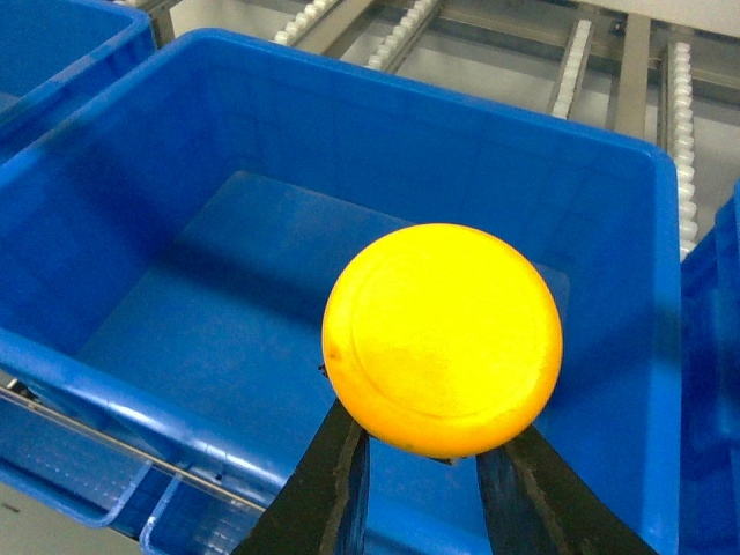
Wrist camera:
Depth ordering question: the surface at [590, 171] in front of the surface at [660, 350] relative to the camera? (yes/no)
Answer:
No
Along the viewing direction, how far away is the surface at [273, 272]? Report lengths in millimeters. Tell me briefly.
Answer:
The z-distance from the camera to the surface at [273, 272] is 463 mm.
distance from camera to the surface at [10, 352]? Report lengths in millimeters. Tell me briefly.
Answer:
Along the camera's viewing axis, the surface at [10, 352] is 230 mm out.
